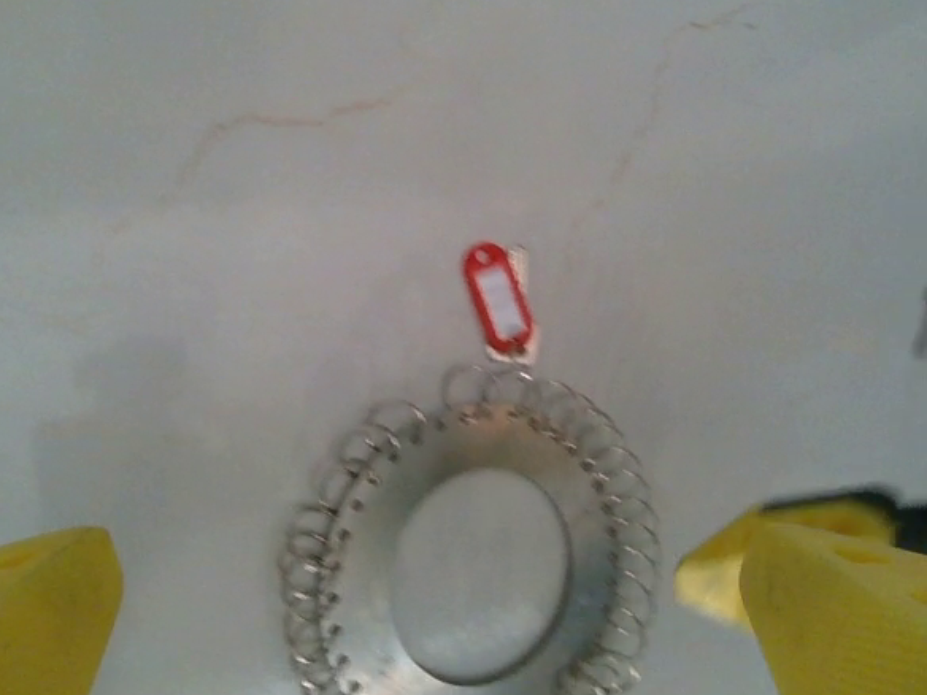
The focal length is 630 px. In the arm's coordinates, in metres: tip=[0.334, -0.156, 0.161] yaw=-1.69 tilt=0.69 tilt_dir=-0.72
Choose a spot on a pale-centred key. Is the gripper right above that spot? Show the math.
Pale-centred key: pixel (497, 297)
Going straight down, the gripper lands at: (259, 462)
Offset right in the picture ≈ 0.098 m
Offset up in the picture ≈ 0.064 m
Picture right, in the arm's axes = (cos(yaw), sin(yaw)) = (cos(-1.69), sin(-1.69)) = (-0.119, -0.993)
Picture up, in the arm's axes = (-sin(yaw), cos(yaw)) = (0.993, -0.119)
Move = offset right * picture right + offset up * picture up = 0.098 * (-0.119, -0.993) + 0.064 * (0.993, -0.119) = (0.052, -0.105) m
New position = tip + move = (0.334, -0.156) + (0.052, -0.105) = (0.386, -0.261) m
Length of the move = sqrt(0.052^2 + (-0.105)^2) = 0.117 m
Lined up (within 0.02 m)? 0.117 >= 0.02, so no
